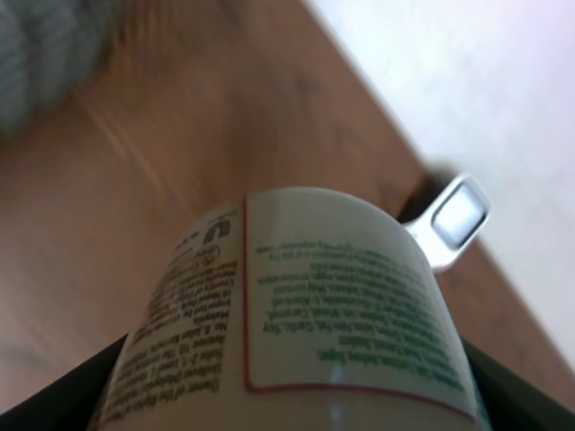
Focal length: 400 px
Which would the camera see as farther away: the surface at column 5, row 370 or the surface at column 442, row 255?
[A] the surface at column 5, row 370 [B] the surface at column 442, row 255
[B] the surface at column 442, row 255
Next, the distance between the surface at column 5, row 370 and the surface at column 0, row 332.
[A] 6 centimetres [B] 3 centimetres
[B] 3 centimetres
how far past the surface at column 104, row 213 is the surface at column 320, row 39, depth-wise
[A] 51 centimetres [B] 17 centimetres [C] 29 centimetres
[B] 17 centimetres
